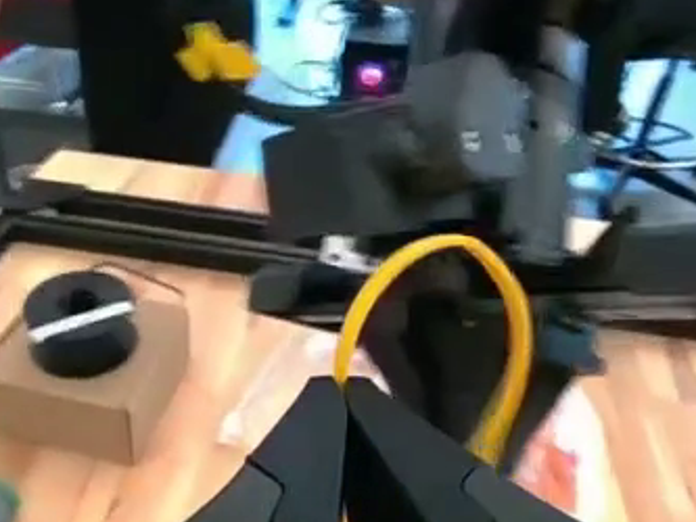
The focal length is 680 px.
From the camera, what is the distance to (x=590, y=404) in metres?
0.504

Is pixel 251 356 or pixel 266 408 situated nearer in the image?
pixel 266 408

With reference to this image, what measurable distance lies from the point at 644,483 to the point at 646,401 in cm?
8.2

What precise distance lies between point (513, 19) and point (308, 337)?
1.157 ft

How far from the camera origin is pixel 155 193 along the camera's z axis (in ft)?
2.216

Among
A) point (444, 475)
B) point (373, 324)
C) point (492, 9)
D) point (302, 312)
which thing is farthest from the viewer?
point (302, 312)

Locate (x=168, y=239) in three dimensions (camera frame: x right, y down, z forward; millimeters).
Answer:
(-162, -20, 599)

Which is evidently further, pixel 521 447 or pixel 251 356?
pixel 251 356

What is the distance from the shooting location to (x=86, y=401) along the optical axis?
0.380 m

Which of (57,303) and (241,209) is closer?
(57,303)

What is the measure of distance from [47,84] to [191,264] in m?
2.324

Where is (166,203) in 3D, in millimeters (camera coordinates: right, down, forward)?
(-173, -54, 633)

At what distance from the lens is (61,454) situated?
1.329 feet

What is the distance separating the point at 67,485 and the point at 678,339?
485 mm

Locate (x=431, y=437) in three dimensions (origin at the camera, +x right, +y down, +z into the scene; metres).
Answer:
(0.010, 0.021, 0.081)

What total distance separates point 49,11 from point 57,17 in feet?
0.084

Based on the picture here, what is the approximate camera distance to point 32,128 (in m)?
1.689

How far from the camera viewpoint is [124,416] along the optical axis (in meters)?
0.382

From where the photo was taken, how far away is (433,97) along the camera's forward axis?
169mm

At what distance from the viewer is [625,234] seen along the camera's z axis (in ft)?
0.580

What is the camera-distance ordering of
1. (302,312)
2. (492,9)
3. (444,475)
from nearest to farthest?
(444,475) → (492,9) → (302,312)

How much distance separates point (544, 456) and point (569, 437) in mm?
34

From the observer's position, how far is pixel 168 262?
0.589 metres
